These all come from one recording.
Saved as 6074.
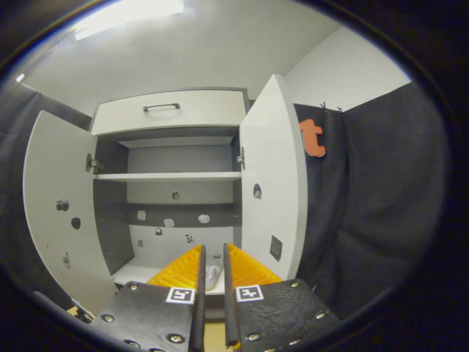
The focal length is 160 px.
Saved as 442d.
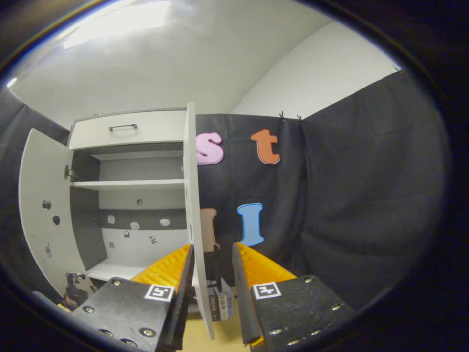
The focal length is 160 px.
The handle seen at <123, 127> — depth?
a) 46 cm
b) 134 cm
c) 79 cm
a
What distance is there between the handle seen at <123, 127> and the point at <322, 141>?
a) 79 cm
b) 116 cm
b
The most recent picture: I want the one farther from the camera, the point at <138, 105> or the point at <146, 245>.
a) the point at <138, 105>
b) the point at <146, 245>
a
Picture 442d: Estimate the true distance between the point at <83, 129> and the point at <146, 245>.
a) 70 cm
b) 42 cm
a
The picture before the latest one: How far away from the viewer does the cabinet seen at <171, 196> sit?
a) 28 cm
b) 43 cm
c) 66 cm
c
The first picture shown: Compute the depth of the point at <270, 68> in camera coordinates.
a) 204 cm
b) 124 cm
a
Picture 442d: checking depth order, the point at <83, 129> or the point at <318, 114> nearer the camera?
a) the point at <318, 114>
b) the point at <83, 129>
b
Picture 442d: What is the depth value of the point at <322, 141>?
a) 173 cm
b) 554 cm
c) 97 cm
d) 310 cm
c
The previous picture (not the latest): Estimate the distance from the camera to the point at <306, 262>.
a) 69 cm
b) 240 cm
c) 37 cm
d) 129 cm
a
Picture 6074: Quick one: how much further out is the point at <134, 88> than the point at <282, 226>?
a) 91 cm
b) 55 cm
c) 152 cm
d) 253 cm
c
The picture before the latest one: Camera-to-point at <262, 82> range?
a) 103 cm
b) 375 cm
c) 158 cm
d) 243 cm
d
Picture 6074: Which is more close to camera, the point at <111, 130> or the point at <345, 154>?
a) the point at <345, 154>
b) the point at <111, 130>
b
